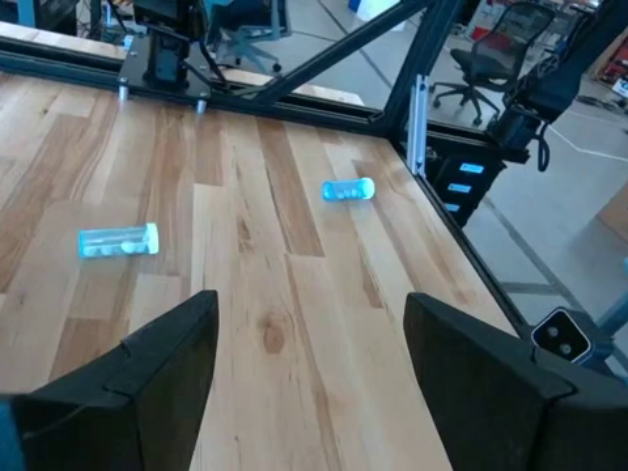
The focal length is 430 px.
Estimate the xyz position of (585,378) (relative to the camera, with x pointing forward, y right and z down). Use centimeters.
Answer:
(6.8, 4.1, 2.2)

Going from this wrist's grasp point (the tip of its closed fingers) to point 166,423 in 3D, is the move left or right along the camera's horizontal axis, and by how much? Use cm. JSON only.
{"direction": "left", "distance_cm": 2.5}

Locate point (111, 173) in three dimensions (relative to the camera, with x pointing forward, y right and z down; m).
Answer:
(0.432, -0.214, -0.066)

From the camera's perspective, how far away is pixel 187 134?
542 mm

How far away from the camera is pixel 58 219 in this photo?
360 mm

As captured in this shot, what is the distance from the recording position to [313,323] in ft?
1.180

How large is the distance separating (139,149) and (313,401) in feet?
1.137

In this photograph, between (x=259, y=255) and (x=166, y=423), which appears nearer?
(x=166, y=423)

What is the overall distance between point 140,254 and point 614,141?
5.430m

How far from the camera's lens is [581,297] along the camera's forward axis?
2156mm

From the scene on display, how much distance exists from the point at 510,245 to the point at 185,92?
2.153 metres

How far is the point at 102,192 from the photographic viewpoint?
404mm

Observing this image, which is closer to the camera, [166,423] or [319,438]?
[166,423]

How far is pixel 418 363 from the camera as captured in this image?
0.099 m

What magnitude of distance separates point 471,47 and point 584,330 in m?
3.903

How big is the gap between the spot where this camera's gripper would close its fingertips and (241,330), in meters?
0.234

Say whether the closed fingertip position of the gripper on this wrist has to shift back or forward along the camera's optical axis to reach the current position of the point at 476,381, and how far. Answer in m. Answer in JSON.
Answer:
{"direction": "back", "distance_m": 0.032}

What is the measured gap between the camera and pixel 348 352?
34.8cm

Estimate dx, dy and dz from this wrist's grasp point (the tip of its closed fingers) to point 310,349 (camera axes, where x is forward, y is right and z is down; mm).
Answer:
(228, -5, 71)

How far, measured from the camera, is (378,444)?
29.4 centimetres

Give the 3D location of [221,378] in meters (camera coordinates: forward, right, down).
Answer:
(0.293, -0.065, 0.101)

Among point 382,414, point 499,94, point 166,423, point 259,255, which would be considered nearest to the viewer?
point 166,423

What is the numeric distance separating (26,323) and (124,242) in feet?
0.322

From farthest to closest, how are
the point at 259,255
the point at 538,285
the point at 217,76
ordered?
the point at 538,285 → the point at 217,76 → the point at 259,255

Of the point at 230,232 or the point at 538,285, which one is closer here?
the point at 230,232

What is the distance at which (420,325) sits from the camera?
9.9 cm
